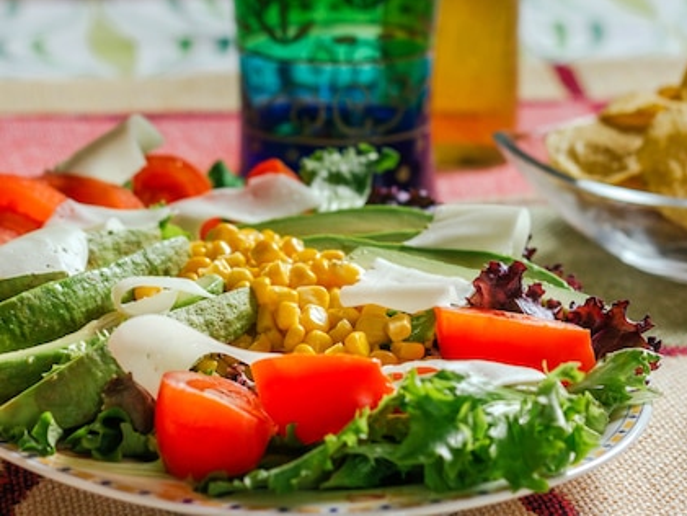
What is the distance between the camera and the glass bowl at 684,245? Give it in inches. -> 33.5 inches
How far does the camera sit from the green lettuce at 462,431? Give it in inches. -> 24.6 inches
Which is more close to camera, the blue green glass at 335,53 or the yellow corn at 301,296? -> The yellow corn
